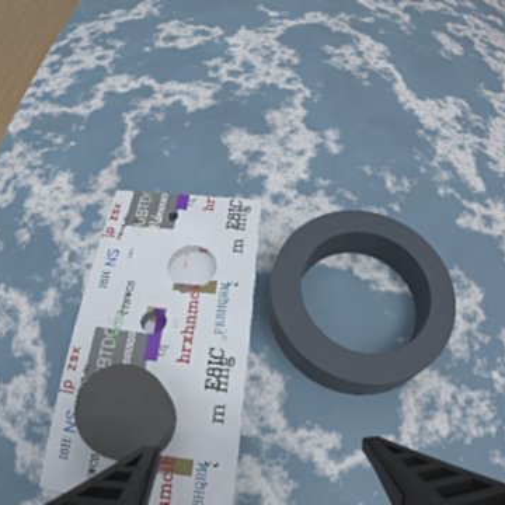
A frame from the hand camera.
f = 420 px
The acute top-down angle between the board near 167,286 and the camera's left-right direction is 85°.
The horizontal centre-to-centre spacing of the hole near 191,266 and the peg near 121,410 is 4 inches.
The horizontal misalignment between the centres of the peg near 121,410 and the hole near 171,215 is 5 inches.
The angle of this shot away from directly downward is 32°.
